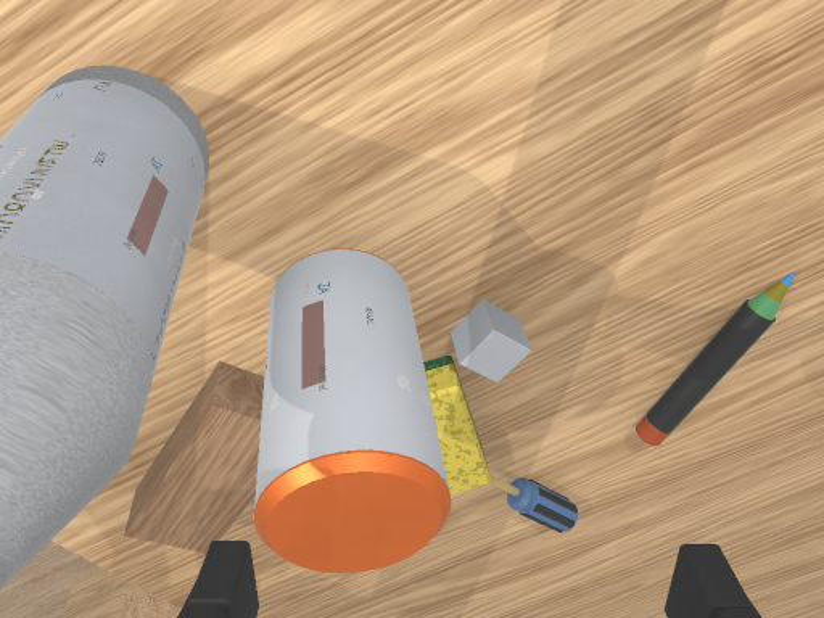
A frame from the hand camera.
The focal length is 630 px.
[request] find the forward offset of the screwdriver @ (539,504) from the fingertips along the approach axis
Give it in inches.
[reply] 8.2 inches
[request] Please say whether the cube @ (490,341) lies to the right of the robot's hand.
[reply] yep
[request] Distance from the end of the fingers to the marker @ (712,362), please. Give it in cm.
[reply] 25.9 centimetres
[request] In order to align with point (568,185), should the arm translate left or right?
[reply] right
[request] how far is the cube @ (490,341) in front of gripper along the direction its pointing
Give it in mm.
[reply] 163 millimetres
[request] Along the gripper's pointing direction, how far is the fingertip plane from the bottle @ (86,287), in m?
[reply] 0.029 metres
